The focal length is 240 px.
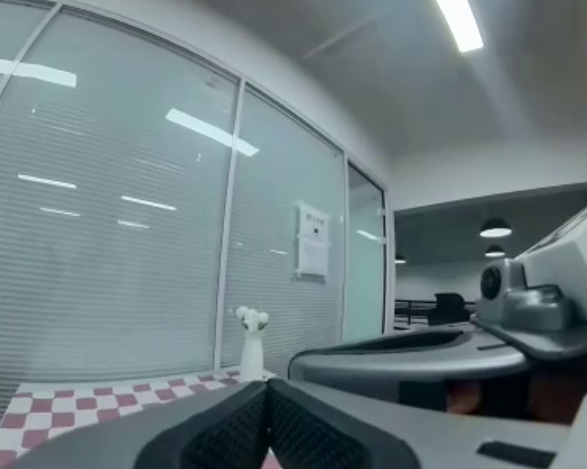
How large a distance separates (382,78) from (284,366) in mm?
2602

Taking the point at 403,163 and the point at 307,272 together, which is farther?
the point at 403,163

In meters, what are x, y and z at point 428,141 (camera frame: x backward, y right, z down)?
(-2.494, 1.531, -1.067)

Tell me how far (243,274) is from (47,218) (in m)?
0.87

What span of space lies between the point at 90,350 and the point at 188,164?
872 mm

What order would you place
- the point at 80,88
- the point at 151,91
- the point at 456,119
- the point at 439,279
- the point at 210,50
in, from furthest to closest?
the point at 439,279 → the point at 456,119 → the point at 210,50 → the point at 151,91 → the point at 80,88

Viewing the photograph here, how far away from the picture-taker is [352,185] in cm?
214.6

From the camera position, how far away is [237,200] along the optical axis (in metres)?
1.17

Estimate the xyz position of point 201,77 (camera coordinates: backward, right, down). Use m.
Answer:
(-1.100, -0.467, -0.860)

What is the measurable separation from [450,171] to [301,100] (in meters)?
1.70

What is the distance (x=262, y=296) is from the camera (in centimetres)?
120.8

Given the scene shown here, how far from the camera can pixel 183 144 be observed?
38.97 inches

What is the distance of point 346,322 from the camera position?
68.76 inches

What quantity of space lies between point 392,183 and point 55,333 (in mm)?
3111

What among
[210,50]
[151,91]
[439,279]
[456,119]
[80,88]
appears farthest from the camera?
[439,279]

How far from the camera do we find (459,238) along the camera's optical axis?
14.538ft

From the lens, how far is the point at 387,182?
2673mm

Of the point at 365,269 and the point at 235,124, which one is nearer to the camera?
the point at 235,124

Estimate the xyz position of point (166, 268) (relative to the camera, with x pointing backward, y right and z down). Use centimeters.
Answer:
(-86.4, -51.2, 13.1)

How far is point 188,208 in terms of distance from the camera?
97.2cm

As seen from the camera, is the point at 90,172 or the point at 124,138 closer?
the point at 90,172

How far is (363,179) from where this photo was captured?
7.655 ft

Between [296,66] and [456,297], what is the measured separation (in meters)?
2.40
